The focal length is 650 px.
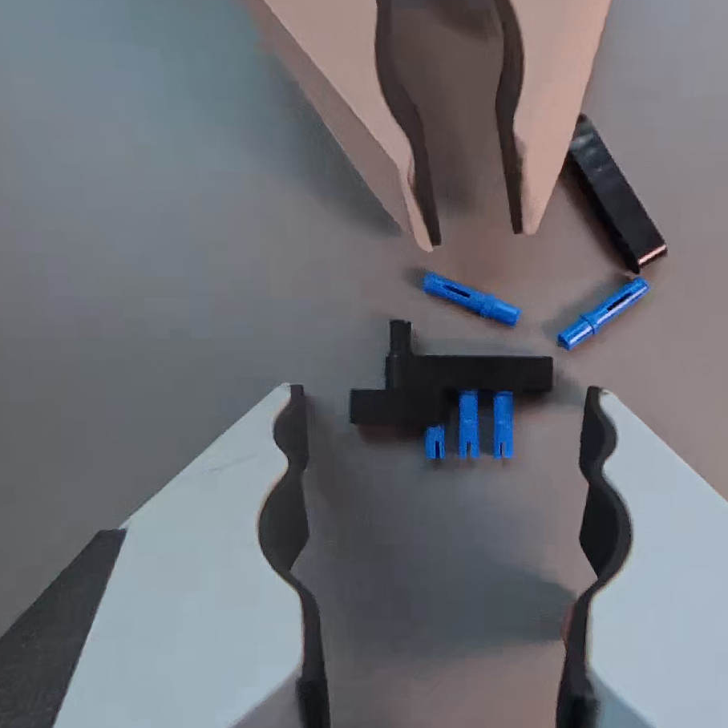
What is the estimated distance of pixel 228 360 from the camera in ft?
0.527

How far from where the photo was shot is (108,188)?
6.68 inches

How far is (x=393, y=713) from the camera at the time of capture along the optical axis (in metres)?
0.144

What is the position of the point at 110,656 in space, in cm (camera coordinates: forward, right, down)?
(7.4, -2.8, 3.4)

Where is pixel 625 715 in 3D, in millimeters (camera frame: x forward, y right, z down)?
(60, 28, 37)

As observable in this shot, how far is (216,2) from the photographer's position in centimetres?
17.4

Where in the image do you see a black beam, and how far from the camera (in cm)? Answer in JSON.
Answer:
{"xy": [616, 192], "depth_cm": 15.0}

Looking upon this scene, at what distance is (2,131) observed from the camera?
0.572ft

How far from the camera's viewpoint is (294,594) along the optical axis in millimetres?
80

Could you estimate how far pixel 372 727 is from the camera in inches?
5.67

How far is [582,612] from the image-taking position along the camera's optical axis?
73 millimetres
